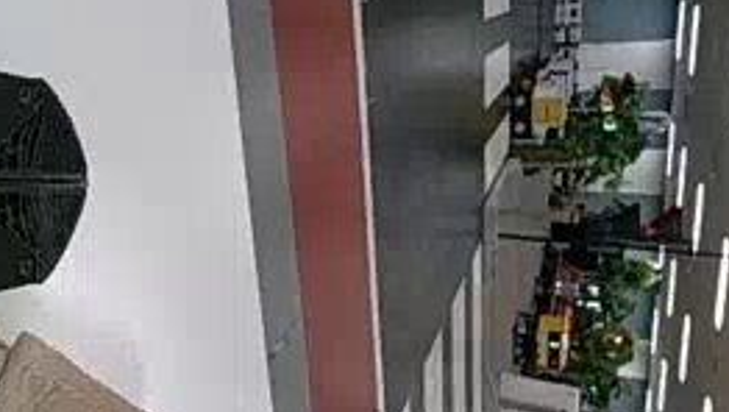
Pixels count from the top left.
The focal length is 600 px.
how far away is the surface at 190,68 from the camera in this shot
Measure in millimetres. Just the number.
422

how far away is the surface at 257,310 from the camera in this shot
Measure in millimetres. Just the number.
535

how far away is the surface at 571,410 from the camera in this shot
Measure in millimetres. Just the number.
7518

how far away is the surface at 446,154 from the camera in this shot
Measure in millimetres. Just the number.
5168

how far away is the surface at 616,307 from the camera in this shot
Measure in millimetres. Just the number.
13044

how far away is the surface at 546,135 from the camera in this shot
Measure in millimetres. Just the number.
8945

